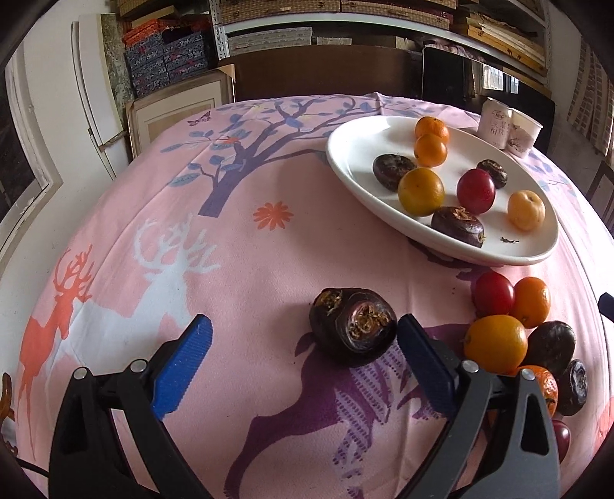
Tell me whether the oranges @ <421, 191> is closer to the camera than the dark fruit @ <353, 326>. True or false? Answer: false
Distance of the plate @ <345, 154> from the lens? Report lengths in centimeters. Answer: 21.3 centimeters
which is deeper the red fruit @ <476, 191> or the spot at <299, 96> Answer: the spot at <299, 96>
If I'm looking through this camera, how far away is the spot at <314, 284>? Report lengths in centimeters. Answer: 14.6 centimeters
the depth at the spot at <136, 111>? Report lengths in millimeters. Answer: 842 millimeters
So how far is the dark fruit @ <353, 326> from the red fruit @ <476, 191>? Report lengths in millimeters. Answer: 155 millimeters
